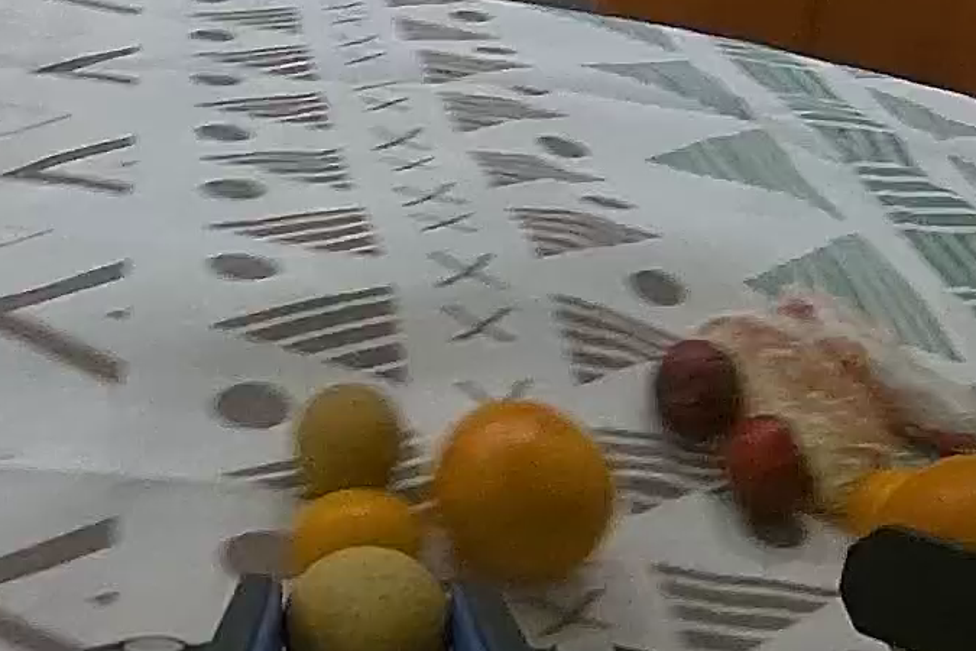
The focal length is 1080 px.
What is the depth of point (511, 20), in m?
0.514
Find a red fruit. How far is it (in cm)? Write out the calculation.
Pixel: (693, 375)
Edges: (697, 340), (697, 444)
Span in the image = 444 − 340 = 104 px
True span ≈ 2.7 cm
Depth = focal length × true span ÷ span in the image = 1080 × 2.7 ÷ 104 = 28.0 cm
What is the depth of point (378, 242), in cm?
31.5
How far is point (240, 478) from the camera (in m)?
0.241
